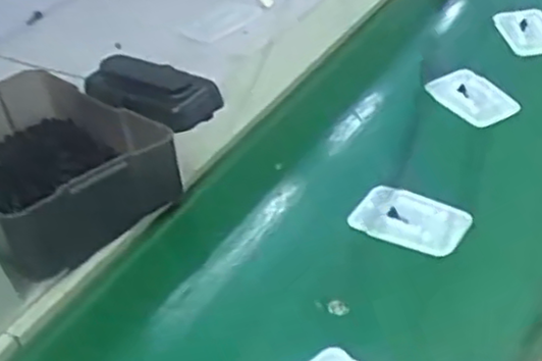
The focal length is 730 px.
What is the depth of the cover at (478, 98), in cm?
53.8
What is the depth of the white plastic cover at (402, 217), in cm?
44.5
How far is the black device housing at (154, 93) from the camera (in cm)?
53.8
